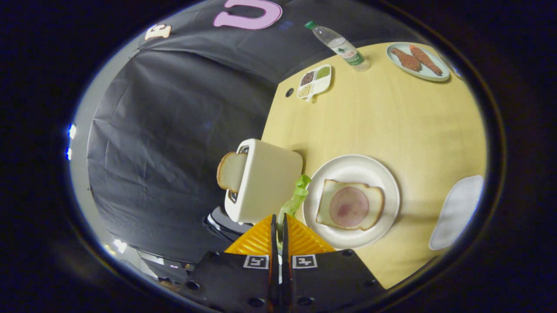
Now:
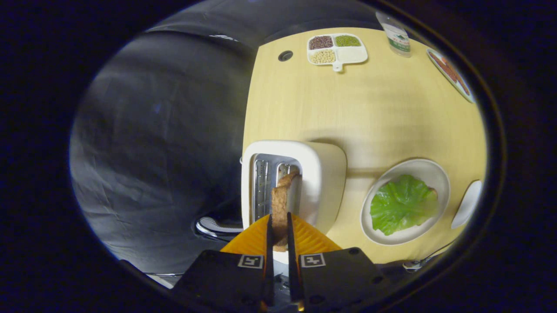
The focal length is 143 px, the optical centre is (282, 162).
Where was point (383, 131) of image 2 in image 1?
[331, 140]
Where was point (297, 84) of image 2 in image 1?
[290, 115]
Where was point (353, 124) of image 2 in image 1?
[313, 138]
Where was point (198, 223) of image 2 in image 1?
[209, 215]
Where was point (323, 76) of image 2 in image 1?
[304, 107]
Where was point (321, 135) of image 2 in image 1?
[294, 148]
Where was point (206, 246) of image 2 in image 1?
[210, 243]
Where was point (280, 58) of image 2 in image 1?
[286, 94]
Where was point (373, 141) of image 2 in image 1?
[323, 149]
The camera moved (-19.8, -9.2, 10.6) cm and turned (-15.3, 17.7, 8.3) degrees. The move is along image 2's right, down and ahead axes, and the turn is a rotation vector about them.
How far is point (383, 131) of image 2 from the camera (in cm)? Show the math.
Same point in image 1: (331, 140)
Lens distortion: too large to triangulate
Depth ≈ 22.4 cm
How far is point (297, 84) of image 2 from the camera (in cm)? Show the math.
Same point in image 1: (290, 115)
Lens distortion: too large to triangulate
Depth ≈ 32.6 cm
